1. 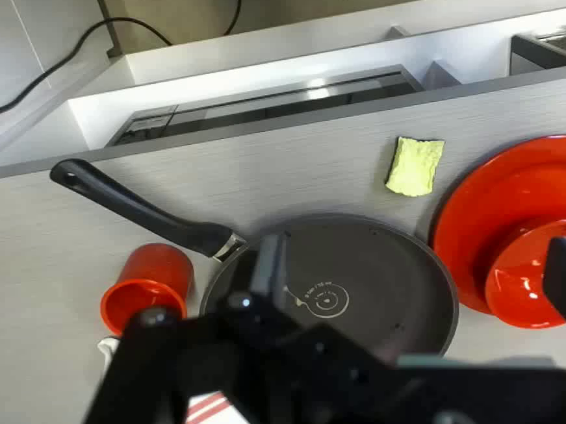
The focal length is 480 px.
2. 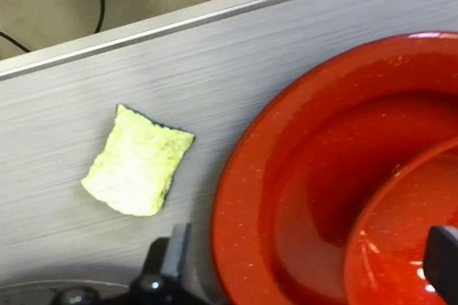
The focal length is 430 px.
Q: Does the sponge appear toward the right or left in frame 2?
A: left
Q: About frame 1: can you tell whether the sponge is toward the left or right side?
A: right
